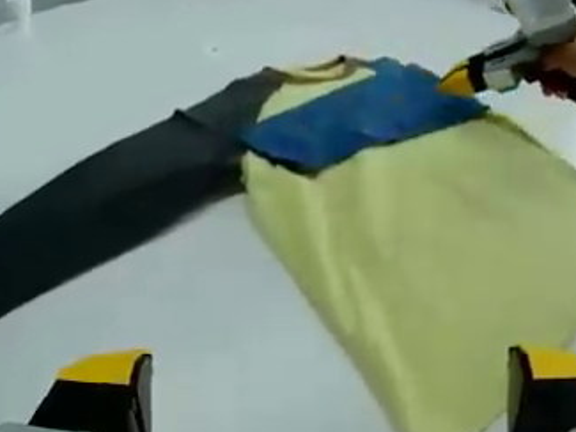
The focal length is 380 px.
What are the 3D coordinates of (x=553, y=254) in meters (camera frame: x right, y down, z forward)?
(0.220, 0.037, 0.258)

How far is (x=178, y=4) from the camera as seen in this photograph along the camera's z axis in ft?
2.319

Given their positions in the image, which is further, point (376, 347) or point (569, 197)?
point (569, 197)

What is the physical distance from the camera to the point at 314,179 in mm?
304

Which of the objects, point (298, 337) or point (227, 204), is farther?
point (227, 204)

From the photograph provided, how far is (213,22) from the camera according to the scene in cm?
60.9

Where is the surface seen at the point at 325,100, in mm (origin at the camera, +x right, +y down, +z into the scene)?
(40, -127, 398)

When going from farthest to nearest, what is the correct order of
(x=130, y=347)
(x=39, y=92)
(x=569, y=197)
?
(x=39, y=92)
(x=569, y=197)
(x=130, y=347)

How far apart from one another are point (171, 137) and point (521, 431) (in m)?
0.343

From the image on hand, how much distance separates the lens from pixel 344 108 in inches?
15.28

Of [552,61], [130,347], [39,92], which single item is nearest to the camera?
[130,347]

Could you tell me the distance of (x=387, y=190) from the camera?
0.989 ft

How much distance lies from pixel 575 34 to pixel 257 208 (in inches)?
13.52

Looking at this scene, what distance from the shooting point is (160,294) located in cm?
22.7

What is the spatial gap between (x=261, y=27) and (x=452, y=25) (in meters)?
0.474

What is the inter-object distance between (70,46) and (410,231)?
0.615 metres

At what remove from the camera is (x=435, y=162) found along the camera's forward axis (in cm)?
33.5

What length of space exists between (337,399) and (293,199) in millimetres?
150

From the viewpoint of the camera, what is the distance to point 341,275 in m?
0.240

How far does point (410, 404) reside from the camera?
0.594 feet

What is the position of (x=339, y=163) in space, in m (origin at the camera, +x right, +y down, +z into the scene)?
(0.044, -0.045, 0.322)

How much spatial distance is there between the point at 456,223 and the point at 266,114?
0.214 meters
